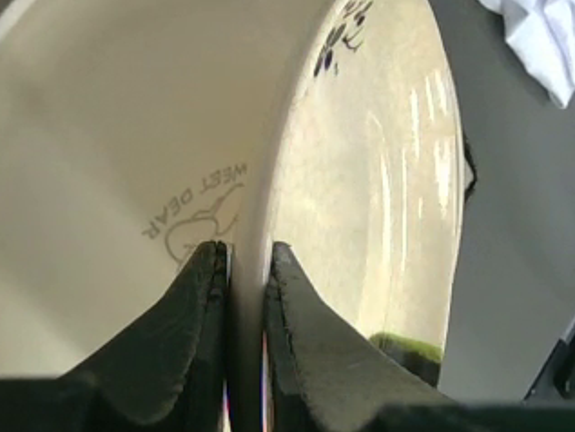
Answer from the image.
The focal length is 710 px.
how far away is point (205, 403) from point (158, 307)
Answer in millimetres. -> About 17 mm
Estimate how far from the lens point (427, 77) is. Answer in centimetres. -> About 22.5 cm
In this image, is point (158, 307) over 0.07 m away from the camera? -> Yes
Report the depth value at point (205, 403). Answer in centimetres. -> About 9.7 cm
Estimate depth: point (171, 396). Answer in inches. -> About 2.9 in
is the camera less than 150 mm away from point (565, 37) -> No
